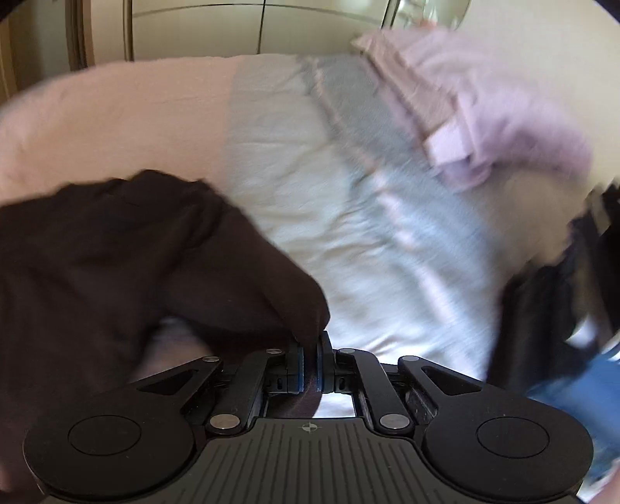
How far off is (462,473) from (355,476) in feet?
0.070

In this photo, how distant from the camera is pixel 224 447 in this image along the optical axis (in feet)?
0.164

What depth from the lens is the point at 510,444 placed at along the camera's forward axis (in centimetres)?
4.4

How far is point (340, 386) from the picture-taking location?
9.4cm

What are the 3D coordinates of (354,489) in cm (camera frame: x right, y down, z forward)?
(0.7, 3.9, 4.1)

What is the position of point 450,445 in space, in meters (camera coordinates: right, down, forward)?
(0.029, 0.037, 0.048)

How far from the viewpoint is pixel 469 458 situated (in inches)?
1.71

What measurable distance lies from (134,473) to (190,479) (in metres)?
0.012

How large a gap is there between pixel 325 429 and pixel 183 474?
3.2cm

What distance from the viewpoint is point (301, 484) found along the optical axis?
42 mm

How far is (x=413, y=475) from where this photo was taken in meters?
0.042

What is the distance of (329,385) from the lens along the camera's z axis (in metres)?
0.095

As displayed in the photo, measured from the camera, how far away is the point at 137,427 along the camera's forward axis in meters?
0.050

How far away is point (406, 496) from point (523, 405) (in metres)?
0.041

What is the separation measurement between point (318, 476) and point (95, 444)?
4.9 centimetres

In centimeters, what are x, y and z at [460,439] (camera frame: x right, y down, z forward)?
(3.2, 3.7, 4.9)

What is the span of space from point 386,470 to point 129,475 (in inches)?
1.98

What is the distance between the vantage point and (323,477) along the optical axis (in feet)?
0.142
